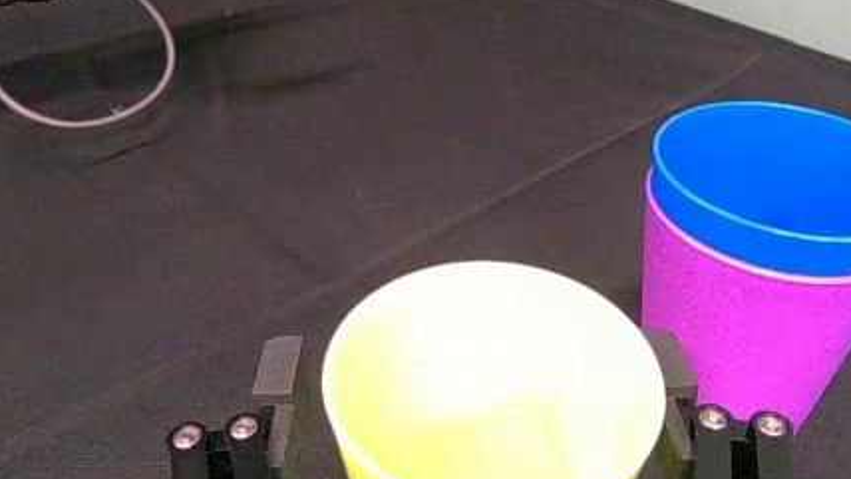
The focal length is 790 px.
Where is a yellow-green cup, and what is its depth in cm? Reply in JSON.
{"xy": [492, 382], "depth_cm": 18.6}
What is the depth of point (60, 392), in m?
0.250
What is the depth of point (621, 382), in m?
0.167
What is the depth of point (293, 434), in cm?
16.1
